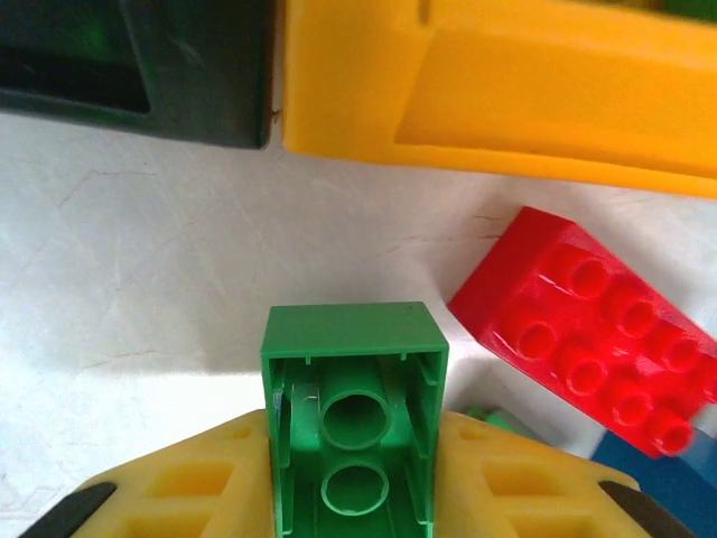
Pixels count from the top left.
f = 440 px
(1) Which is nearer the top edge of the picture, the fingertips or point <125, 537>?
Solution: the fingertips
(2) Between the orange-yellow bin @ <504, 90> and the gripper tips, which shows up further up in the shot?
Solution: the orange-yellow bin @ <504, 90>
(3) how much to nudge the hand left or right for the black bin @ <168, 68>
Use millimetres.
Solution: left 22
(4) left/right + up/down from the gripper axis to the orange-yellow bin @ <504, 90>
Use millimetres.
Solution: right 18, up 69
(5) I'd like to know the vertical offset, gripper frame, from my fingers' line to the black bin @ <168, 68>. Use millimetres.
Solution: up 71
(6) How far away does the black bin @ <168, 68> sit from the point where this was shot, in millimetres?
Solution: 49
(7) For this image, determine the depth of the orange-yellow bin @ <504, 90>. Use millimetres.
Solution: 54
